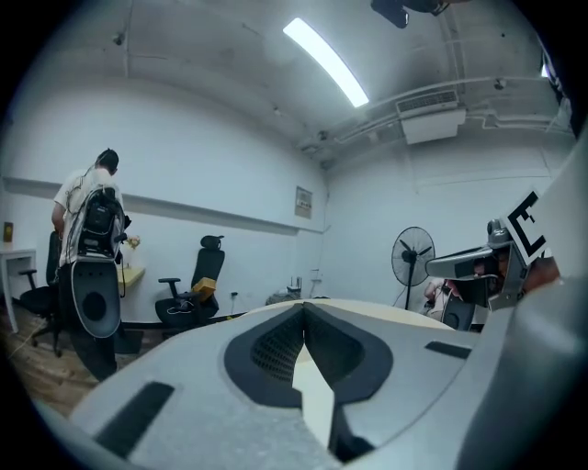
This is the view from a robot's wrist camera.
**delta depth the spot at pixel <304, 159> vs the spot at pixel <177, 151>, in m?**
1.37

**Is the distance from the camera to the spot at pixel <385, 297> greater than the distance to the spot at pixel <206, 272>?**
yes

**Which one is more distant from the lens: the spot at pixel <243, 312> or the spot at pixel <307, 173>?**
spot at pixel <307, 173>

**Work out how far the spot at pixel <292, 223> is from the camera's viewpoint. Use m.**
2.27

